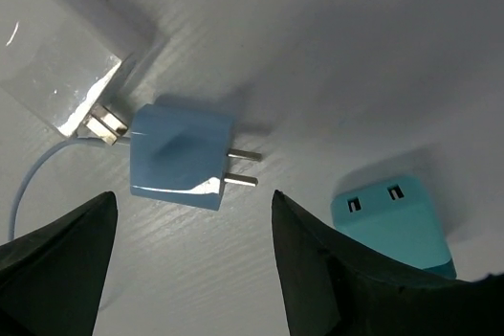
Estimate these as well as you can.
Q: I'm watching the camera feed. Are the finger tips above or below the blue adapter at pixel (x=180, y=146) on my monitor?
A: Below.
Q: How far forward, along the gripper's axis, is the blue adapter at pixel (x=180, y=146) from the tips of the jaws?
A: 1 in.
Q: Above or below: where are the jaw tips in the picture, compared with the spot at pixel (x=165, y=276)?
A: Above.
